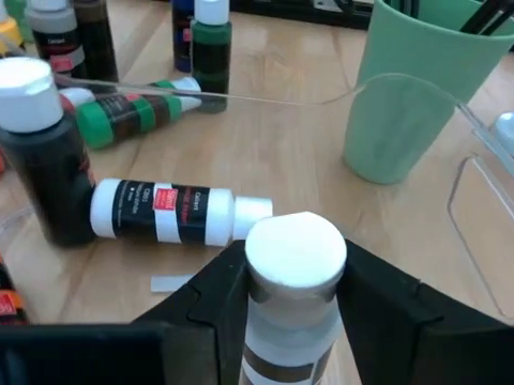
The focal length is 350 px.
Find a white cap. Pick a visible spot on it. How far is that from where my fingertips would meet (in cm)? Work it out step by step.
Where the fingertips would meet: at (289, 253), depth ≈ 10.9 cm
White cap: at (14, 79), depth ≈ 14.3 cm
Ahead = object depth - fingertip depth = 14.3 - 10.9 = 3.4 cm
Right of the fingertips ≈ -11.1 cm
Down from the fingertips ≈ -6.6 cm
Straight-line distance = √(ahead² + right² + down²) = √(3.4² + (-11.1)² + (-6.6)²) = 13.4 cm
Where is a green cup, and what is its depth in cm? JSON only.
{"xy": [419, 48], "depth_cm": 19.4}
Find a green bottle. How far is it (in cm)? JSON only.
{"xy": [212, 27], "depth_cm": 27.1}
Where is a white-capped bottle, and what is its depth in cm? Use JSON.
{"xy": [295, 247], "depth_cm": 9.7}
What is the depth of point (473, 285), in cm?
22.4
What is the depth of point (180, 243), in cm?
19.9
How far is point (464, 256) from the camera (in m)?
0.240
